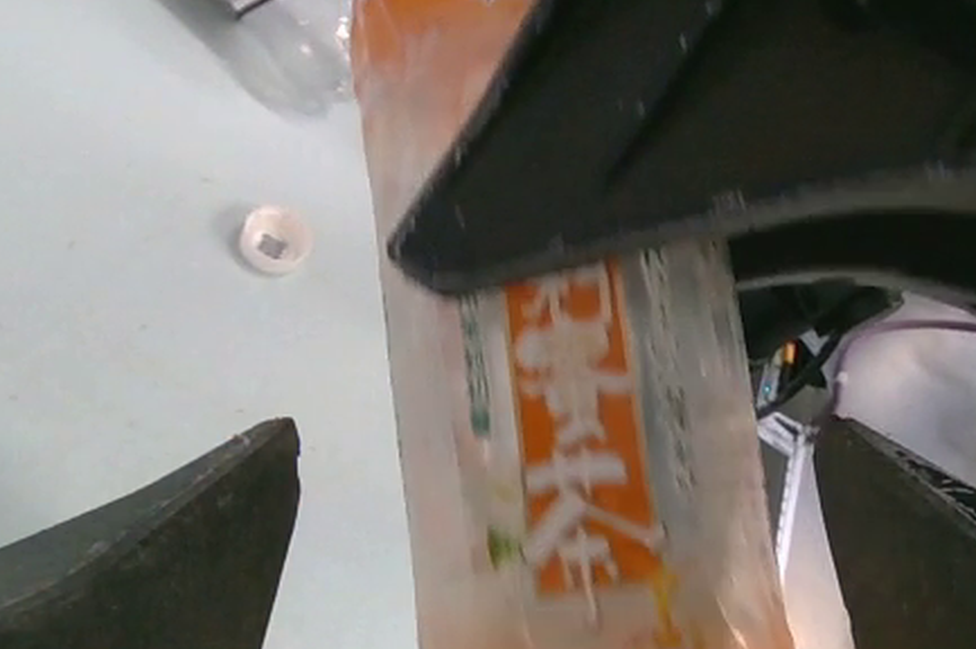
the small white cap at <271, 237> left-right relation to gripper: left
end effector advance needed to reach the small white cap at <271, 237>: 21.3 centimeters
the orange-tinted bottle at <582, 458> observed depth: 13.6 centimeters
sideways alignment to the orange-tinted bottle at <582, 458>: right 0.4 centimeters
